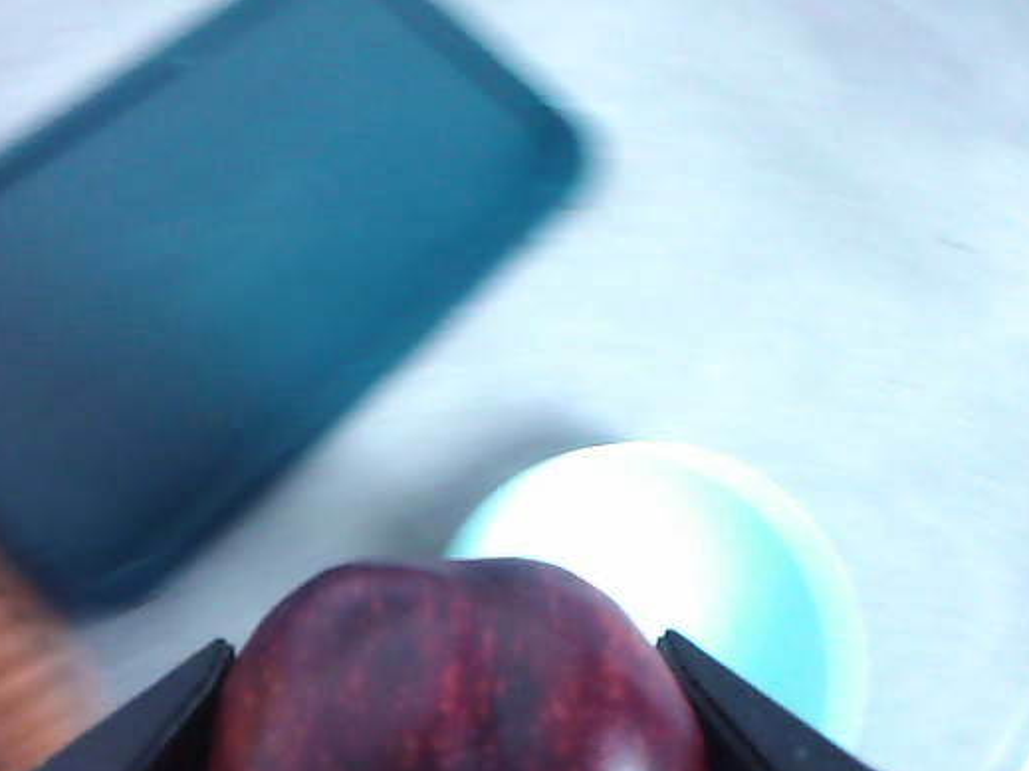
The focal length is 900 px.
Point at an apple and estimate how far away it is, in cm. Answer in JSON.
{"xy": [455, 740], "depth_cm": 8.2}
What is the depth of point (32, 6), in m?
0.359
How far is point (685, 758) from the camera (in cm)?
9.0
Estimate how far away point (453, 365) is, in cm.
33.5
